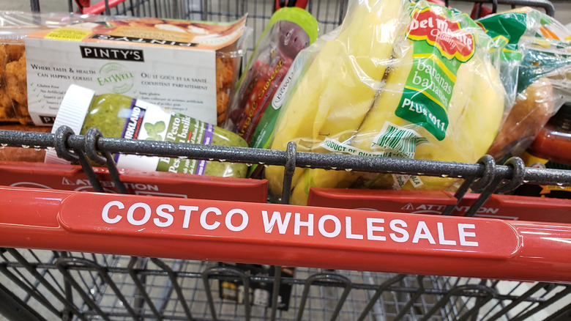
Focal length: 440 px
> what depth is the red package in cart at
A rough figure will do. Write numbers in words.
Forty-six centimetres.
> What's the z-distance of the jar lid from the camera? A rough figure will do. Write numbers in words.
Thirty-six centimetres.
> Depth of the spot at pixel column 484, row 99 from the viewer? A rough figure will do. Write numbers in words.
Thirty-seven centimetres.
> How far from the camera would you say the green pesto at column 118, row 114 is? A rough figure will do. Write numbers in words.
Thirty-eight centimetres.
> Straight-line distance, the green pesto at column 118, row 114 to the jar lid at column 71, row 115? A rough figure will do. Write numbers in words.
Four centimetres.
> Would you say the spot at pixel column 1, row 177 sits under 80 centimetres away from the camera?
Yes.
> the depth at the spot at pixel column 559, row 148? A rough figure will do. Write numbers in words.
Forty centimetres.
